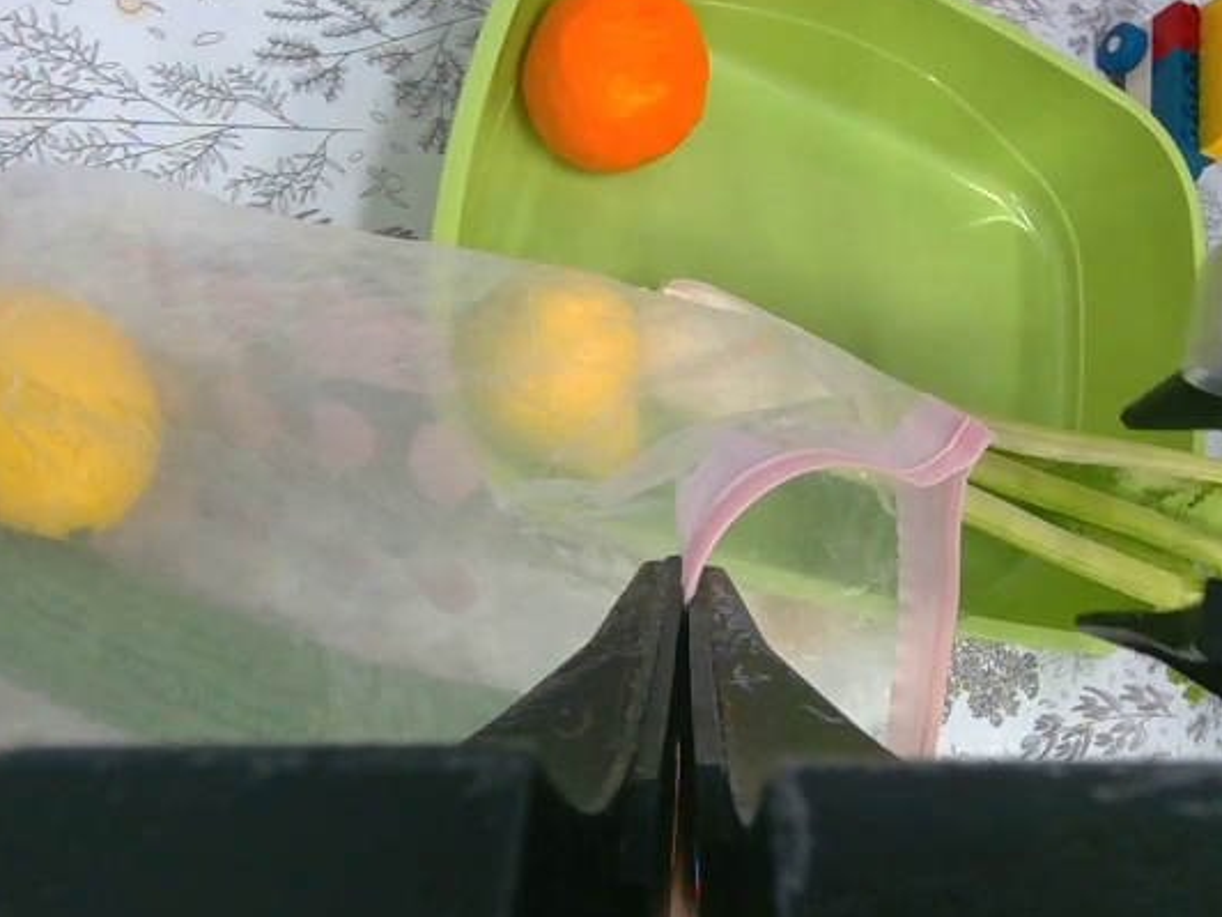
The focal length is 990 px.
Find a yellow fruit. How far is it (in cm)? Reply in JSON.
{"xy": [33, 391], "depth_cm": 29.4}
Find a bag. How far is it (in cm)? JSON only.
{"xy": [269, 465], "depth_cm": 32.2}
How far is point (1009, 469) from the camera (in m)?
0.431
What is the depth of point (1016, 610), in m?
0.434
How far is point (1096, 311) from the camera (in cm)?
53.0
